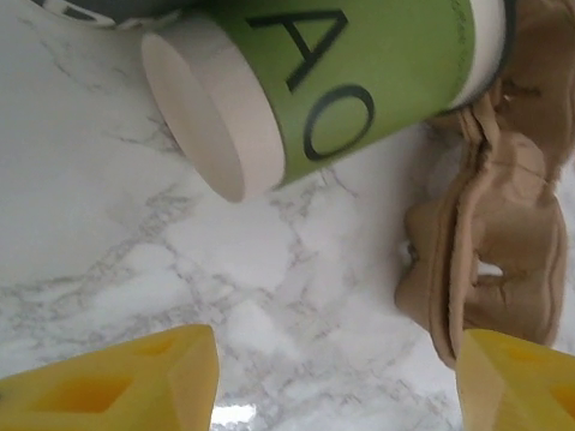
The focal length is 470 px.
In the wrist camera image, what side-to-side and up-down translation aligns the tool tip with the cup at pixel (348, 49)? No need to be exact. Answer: 0 centimeters to the right, then 4 centimeters up
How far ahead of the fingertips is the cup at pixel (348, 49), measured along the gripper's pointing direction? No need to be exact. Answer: 8 centimeters
